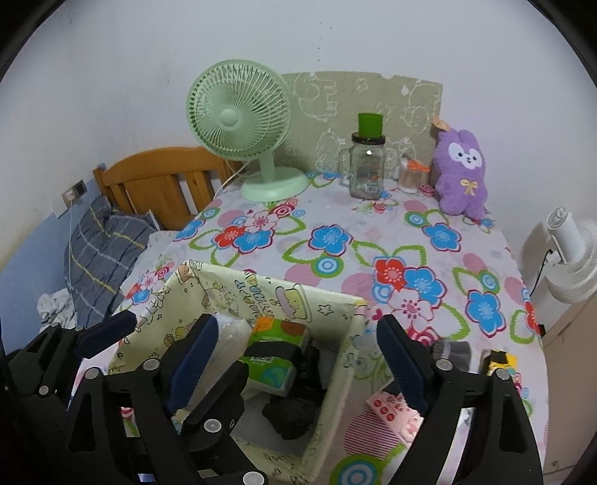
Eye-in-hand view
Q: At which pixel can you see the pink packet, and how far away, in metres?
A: (396, 410), 0.177 m
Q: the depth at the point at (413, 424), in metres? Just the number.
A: 0.162
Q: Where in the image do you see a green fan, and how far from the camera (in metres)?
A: (258, 131), 0.369 m
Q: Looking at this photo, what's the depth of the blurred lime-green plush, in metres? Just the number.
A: not visible
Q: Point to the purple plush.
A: (463, 175)
